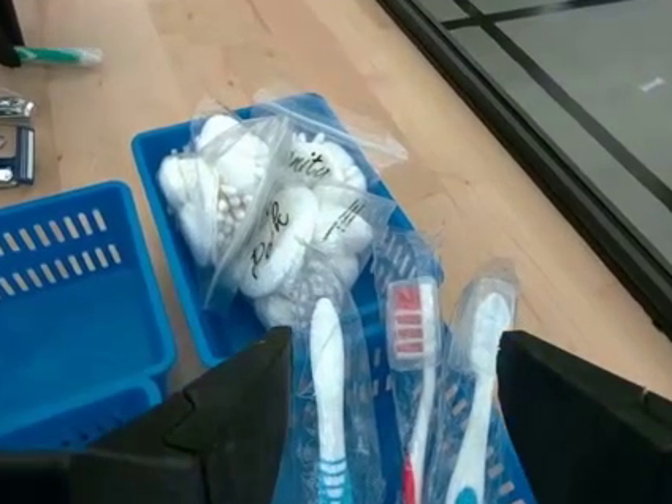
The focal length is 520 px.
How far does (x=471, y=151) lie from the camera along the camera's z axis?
1.212 feet

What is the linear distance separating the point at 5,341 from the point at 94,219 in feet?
0.25

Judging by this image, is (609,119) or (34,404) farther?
(609,119)

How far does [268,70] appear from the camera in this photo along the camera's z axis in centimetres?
41.9

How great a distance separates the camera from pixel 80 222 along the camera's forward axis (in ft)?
0.86

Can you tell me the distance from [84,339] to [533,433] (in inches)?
9.50

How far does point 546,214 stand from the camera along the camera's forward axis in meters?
0.33

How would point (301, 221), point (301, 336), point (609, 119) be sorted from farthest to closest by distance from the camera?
point (609, 119), point (301, 221), point (301, 336)

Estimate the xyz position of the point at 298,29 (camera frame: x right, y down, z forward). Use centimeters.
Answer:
(-3.3, -19.8, 46.0)

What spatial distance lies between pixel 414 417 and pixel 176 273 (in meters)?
0.12

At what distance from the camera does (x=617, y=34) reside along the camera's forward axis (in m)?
2.17

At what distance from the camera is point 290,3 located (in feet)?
1.60

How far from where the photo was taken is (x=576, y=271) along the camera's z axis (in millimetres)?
306

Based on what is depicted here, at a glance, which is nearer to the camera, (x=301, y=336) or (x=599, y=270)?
(x=301, y=336)

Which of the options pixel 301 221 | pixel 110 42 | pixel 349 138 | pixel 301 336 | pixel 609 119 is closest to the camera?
pixel 301 336

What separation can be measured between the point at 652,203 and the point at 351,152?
62.73 inches

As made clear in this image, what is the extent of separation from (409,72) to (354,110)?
0.234 ft

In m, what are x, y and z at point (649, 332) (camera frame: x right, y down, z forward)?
(0.175, 0.045, 0.282)

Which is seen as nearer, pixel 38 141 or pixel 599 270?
pixel 599 270

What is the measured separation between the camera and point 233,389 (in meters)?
0.07

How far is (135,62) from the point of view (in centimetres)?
41.9

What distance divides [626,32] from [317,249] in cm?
250.4

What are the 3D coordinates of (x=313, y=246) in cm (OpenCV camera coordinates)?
(-1.0, -0.2, 23.0)
